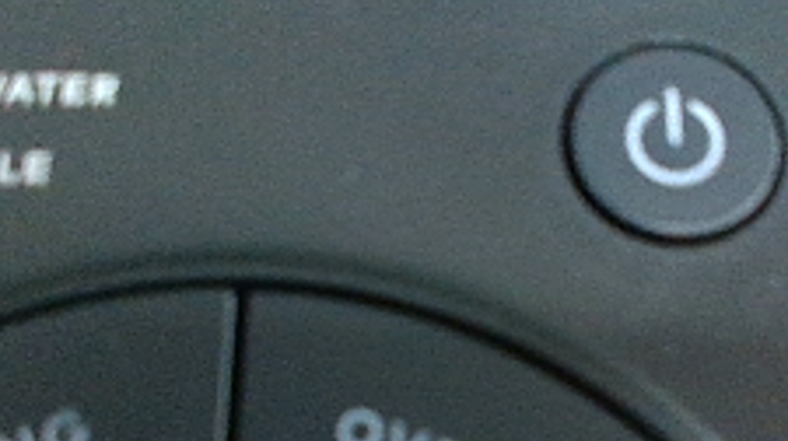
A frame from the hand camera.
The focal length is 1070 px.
From the image, the width of the round power button is estimated at 0.012 m.
